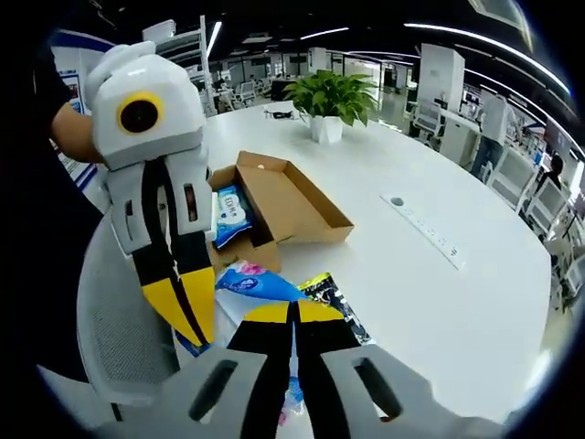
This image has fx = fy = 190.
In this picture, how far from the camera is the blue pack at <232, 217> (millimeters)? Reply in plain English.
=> In camera coordinates, the blue pack at <232, 217> has a depth of 420 millimeters.
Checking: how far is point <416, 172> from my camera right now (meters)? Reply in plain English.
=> Point <416, 172> appears at a camera distance of 0.593 meters.
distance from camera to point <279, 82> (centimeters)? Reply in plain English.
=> In camera coordinates, point <279, 82> has a depth of 252.1 centimeters.
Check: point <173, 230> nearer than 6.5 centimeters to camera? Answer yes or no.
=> no
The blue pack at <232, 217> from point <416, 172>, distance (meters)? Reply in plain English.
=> Taking depth into account, the blue pack at <232, 217> and point <416, 172> are 0.636 meters apart.
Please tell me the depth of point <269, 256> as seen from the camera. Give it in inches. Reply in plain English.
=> From where the picture was taken, point <269, 256> is about 11.8 inches away.
